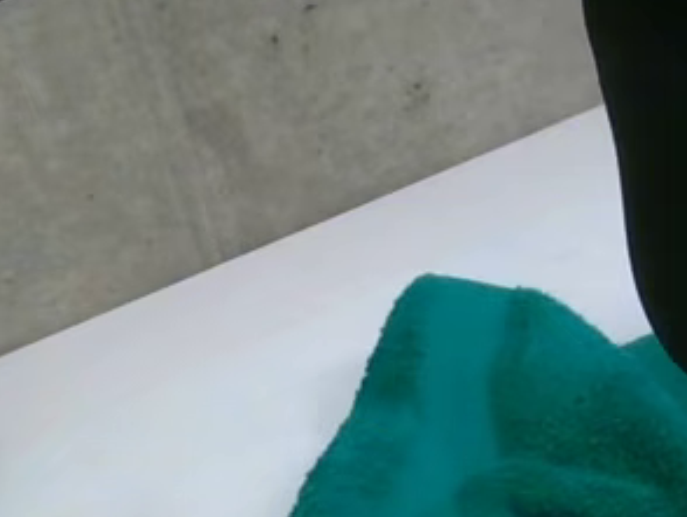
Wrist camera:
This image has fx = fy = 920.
Does point [482, 216] appear deeper in the image than point [15, 447]? Write 1 for yes and 0 for no.
1
Does point [384, 309] appear deeper in the image than point [269, 272]? Write 1 for yes and 0 for no.
0
Does point [417, 15] appear deeper in the image than point [103, 10]? Write 1 for yes and 0 for no.
1
Give me the depth of point [571, 476].
approximately 0.321 metres
